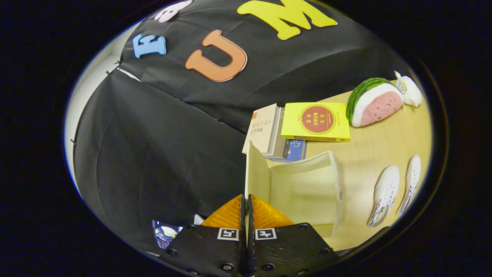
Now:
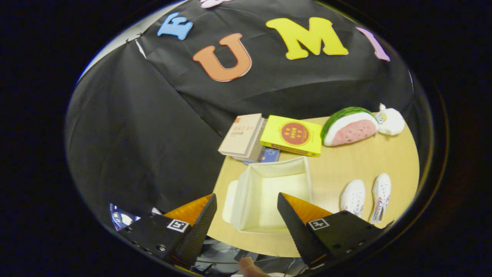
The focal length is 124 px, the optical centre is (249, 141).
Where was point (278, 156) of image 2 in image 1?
[304, 147]
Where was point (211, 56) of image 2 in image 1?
[202, 59]
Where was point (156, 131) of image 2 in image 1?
[179, 144]
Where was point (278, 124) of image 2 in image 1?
[297, 112]
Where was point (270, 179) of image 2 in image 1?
[302, 174]
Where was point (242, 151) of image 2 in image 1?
[265, 150]
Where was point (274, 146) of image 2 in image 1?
[298, 137]
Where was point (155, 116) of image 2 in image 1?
[173, 131]
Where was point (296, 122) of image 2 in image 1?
[317, 106]
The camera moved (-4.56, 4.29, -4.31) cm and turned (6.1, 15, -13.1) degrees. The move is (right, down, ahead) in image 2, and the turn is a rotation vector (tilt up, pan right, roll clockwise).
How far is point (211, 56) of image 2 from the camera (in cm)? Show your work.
Match in image 1: (202, 59)
Lens distortion: too large to triangulate
Estimated depth ≈ 50.5 cm
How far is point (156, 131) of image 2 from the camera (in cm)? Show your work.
Match in image 1: (179, 144)
Lens distortion: too large to triangulate
Estimated depth ≈ 65.5 cm
